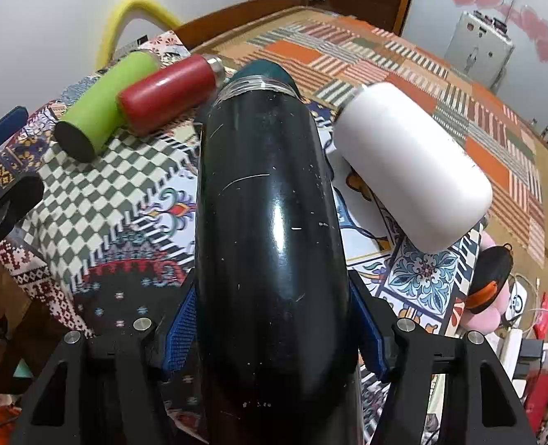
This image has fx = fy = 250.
The black cup seen at (271, 236) is how far from the spot at pixel (269, 63)? It comes to 19.2 cm.
Next: the spot at pixel (472, 145) or the black cup seen at (271, 236), which is closer to the camera? The black cup seen at (271, 236) is nearer.
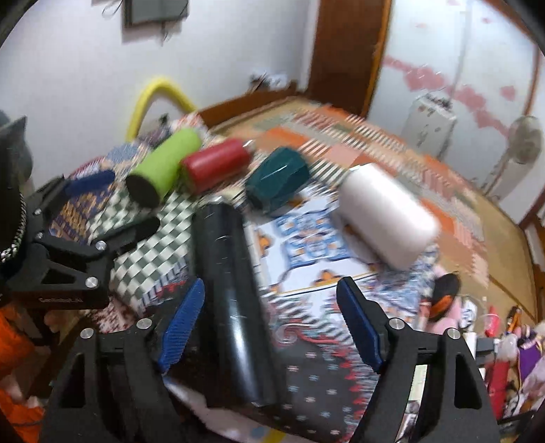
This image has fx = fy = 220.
The spot at pixel (93, 270) is how far from the long glossy black tumbler seen at (230, 285)? It comes to 10.4 cm.
Next: the spot at pixel (152, 242) or the long glossy black tumbler seen at (230, 285), which is closer to the camera? The long glossy black tumbler seen at (230, 285) is nearer.
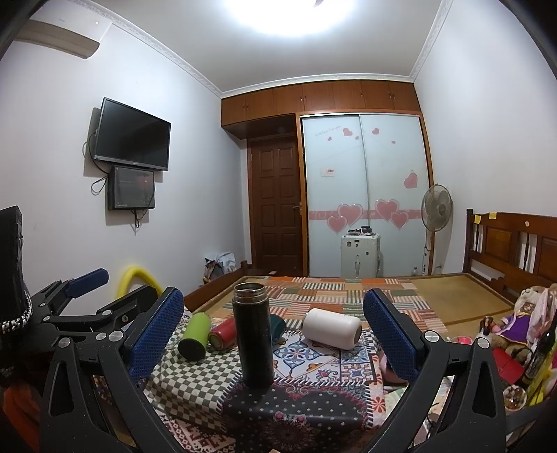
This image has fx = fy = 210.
The red cup seen at (223, 333) is how far from the green cup seen at (194, 335)? It comes to 7.2 cm.
Next: the spot at pixel (244, 355) or the white cup seen at (331, 328), which is closer to the camera? The spot at pixel (244, 355) is nearer.
